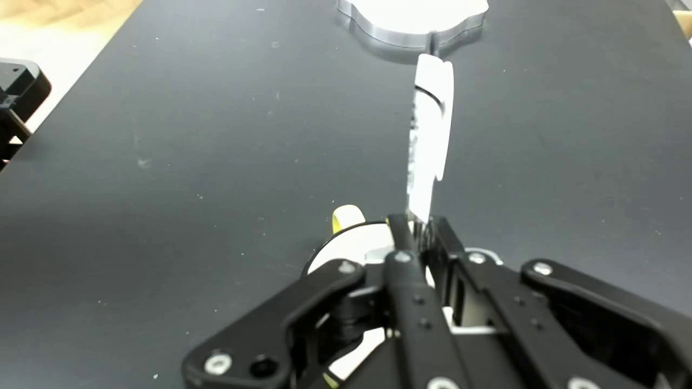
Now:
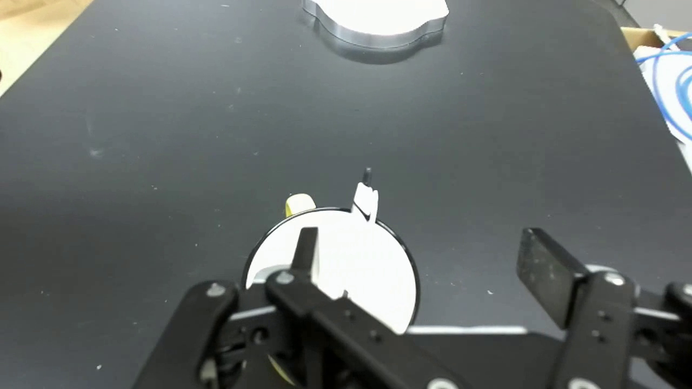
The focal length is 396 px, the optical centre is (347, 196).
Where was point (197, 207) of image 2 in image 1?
[242, 216]
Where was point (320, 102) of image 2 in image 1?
[359, 106]
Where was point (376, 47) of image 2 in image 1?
[413, 47]
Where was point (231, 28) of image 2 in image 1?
[267, 33]
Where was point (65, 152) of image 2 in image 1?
[115, 162]
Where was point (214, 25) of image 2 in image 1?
[251, 29]
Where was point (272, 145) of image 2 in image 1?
[313, 151]
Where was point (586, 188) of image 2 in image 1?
[642, 191]
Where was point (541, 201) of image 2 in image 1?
[594, 205]
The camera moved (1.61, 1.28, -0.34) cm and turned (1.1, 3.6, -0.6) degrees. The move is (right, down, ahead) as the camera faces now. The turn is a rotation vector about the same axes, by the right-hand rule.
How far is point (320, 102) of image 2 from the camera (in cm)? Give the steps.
In image 1: (359, 106)
Lens distortion: small
Corrected for the turn = (359, 106) rotated by (-1.1, -3.6, 0.6) degrees = (335, 114)
Shift in x = 335 - 320 = 15 px
Pixels from centre = 335 - 347 = -12 px
Depth = (focal length × move right - pixels from centre × move ahead) / shift = (396 × 1.61 - (-12) × (-0.34)) / 15 = (637.56 - 4.08) / 15 = 633.48 / 15 = 42.2 cm
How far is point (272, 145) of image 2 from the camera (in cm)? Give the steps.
In image 1: (313, 151)
Lens distortion: small
Corrected for the turn = (313, 151) rotated by (-1.1, -3.6, 0.6) degrees = (288, 158)
Shift in x = 288 - 272 = 16 px
Pixels from centre = 288 - 347 = -59 px
Depth = (focal length × move right - pixels from centre × move ahead) / shift = (396 × 1.61 - (-59) × (-0.34)) / 16 = (637.56 - 20.06) / 16 = 617.5 / 16 = 38.6 cm
